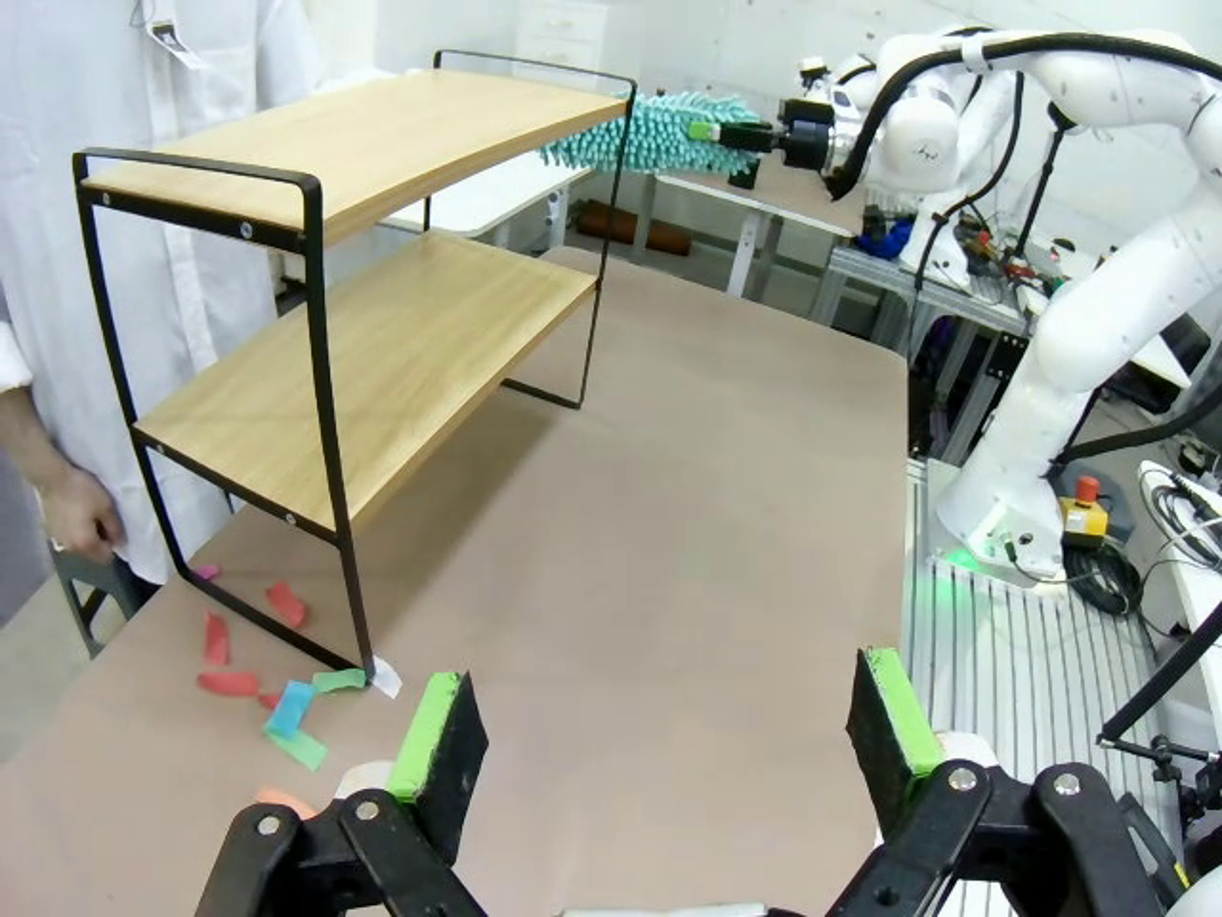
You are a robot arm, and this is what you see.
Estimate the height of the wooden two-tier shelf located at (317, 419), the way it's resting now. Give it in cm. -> 36.2 centimetres
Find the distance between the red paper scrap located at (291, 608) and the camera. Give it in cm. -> 51.1 centimetres
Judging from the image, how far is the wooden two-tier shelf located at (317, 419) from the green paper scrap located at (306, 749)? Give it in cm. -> 25.3 centimetres
